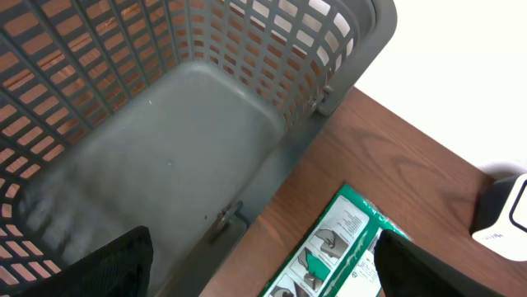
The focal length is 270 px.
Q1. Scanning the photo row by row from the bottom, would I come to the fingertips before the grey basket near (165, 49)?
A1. Yes

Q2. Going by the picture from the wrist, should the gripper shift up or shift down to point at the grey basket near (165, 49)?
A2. Up

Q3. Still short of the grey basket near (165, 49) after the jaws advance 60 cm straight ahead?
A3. No

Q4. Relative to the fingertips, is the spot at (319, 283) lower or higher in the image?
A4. Lower

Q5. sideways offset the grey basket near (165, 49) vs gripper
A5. Left: 16.3 cm

